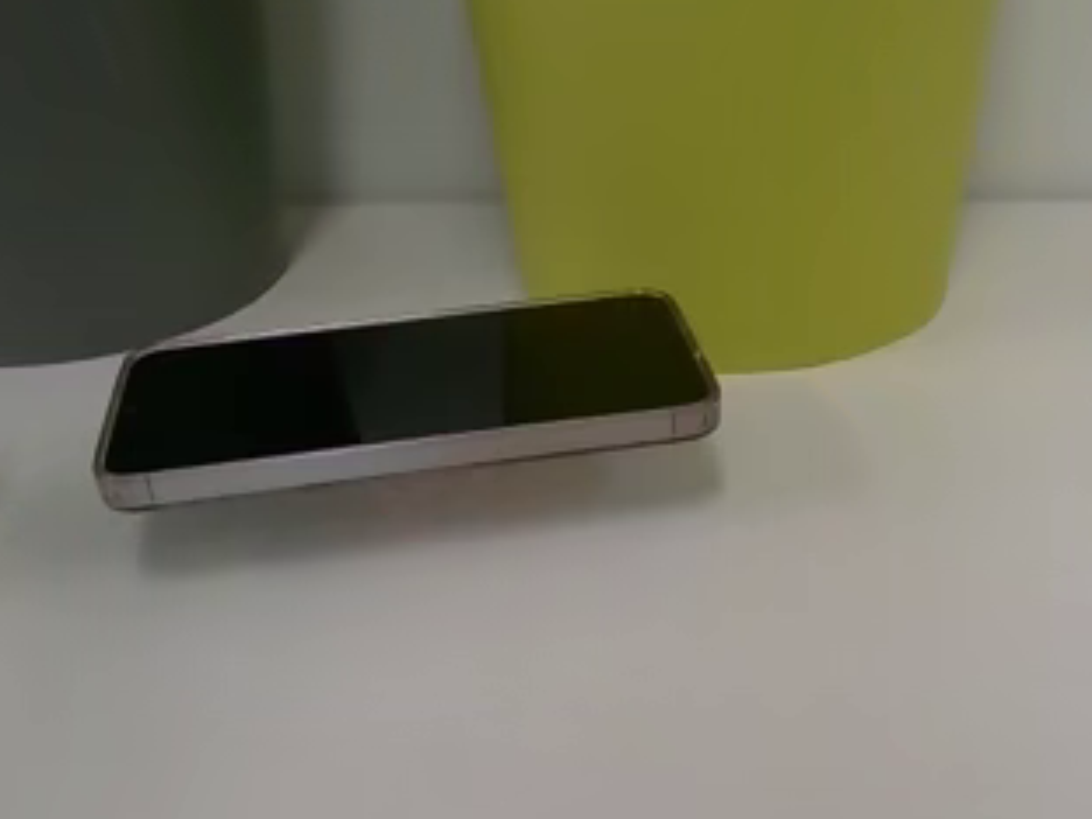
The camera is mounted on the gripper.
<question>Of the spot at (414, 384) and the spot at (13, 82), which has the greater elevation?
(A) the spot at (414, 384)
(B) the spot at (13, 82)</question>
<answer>B</answer>
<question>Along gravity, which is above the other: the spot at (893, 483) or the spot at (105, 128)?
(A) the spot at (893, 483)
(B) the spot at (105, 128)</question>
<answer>B</answer>
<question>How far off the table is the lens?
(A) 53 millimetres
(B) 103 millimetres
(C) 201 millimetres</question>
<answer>C</answer>
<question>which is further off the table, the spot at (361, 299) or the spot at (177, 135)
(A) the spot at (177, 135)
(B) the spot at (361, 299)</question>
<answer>A</answer>
